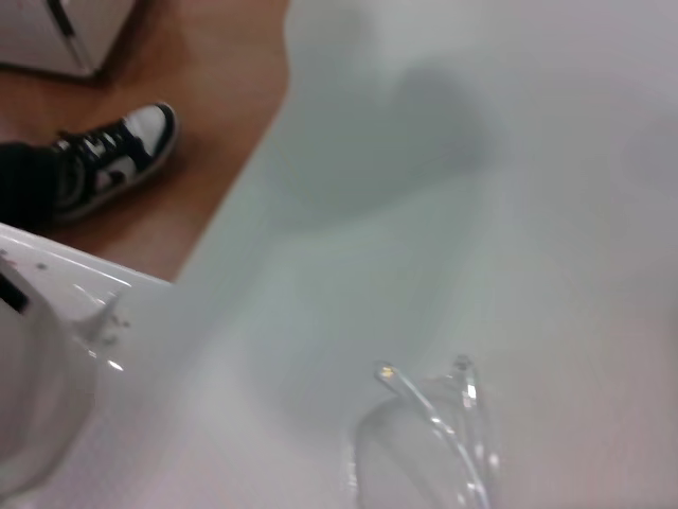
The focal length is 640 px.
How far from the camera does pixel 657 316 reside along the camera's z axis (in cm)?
26.5

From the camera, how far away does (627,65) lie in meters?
0.33

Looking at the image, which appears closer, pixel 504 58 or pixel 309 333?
pixel 309 333

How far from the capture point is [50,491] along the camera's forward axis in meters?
0.23

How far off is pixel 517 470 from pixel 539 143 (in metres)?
0.15

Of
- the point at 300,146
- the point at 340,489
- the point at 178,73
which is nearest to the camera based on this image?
the point at 340,489

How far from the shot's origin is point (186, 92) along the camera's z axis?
110.9cm

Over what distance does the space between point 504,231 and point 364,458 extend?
0.374ft

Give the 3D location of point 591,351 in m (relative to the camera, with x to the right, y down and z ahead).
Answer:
(0.098, 0.038, 0.257)

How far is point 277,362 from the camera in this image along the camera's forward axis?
0.25m

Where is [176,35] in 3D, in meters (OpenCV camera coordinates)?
(-0.305, -0.398, 1.164)

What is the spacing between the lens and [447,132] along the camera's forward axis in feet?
1.00

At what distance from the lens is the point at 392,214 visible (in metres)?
0.28

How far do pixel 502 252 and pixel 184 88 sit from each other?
0.95 metres

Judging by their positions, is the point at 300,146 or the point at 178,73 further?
the point at 178,73

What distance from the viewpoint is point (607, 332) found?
0.856 ft

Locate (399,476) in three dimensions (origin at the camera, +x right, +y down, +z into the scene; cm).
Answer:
(1.9, 8.0, 23.3)

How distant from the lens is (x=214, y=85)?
111.4 cm

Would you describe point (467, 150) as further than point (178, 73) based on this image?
No

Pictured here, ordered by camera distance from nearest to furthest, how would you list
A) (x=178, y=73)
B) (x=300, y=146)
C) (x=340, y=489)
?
1. (x=340, y=489)
2. (x=300, y=146)
3. (x=178, y=73)

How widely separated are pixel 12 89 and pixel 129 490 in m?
1.08

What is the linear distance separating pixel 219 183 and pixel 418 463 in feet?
2.77

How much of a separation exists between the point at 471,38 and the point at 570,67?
0.05m
